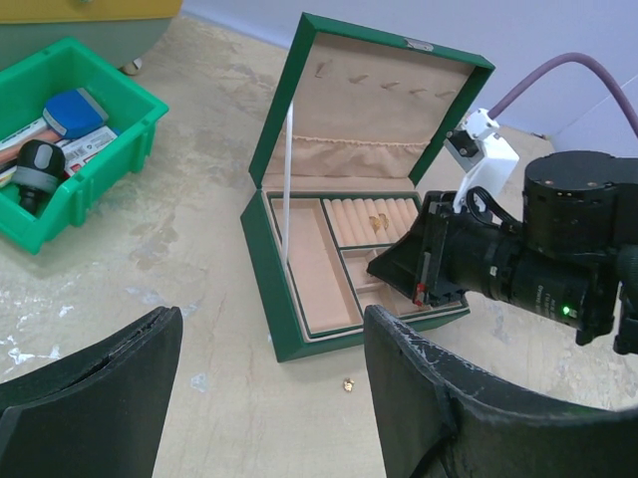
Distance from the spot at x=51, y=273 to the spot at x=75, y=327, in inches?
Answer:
2.2 inches.
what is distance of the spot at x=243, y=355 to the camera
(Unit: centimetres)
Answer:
41.4 centimetres.
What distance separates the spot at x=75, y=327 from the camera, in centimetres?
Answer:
35.5 centimetres.
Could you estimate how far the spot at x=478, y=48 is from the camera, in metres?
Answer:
0.776 metres.
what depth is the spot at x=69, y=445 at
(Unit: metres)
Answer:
0.070 metres.
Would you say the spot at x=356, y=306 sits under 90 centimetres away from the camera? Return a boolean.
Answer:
True
